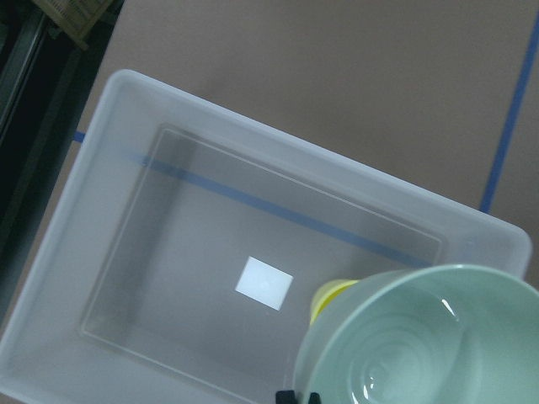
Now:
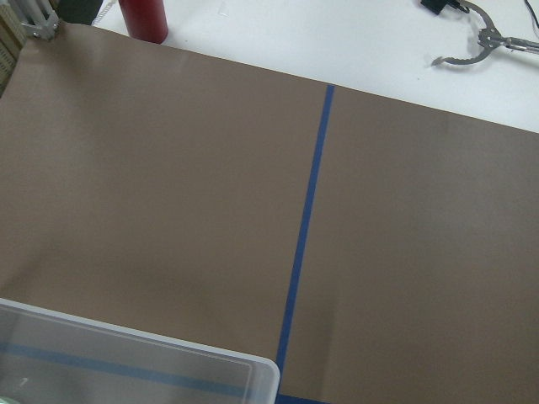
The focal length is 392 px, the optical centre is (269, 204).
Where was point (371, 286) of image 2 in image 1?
out of view
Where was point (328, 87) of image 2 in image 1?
out of view
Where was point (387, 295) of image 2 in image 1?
out of view
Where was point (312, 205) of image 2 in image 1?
[535, 71]
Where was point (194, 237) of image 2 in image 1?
[390, 88]
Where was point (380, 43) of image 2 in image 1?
out of view
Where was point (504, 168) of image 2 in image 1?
out of view
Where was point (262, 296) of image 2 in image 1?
[461, 168]
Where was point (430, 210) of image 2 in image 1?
out of view
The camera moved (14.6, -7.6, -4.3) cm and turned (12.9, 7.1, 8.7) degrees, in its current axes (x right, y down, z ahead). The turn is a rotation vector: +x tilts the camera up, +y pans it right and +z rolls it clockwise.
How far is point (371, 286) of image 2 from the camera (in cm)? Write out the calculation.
Match in image 1: out of view, so can't triangulate
Depth ≈ 46.4 cm
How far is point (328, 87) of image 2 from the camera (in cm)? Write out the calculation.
Match in image 1: out of view, so can't triangulate
Depth ≈ 53.9 cm
